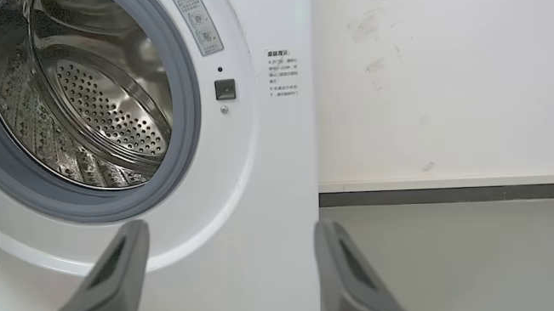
> What's the z-distance of the spot at pixel (237, 240) from the camera? (in millimeters)
528 mm
> Range to the spot at pixel (236, 276)? (in millimeters)
552 mm
> Is it the spot at pixel (115, 102) or the spot at pixel (277, 84) that's closer to the camera?
the spot at pixel (277, 84)
> Of the two, the spot at pixel (83, 59) and the spot at pixel (446, 93), which is closest to the camera?
the spot at pixel (83, 59)
